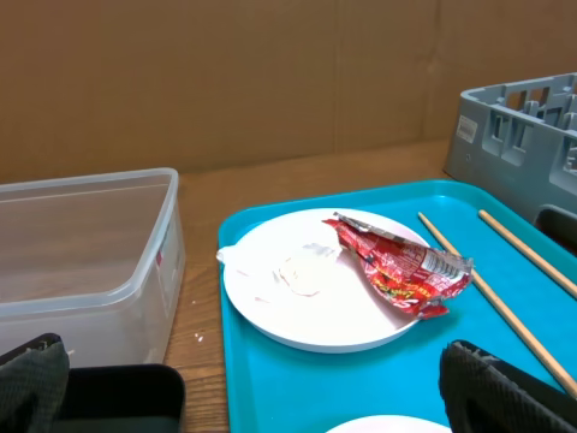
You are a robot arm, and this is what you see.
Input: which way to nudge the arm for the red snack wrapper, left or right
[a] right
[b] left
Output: [a] right
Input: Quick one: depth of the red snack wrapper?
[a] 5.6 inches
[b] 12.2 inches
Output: [b] 12.2 inches
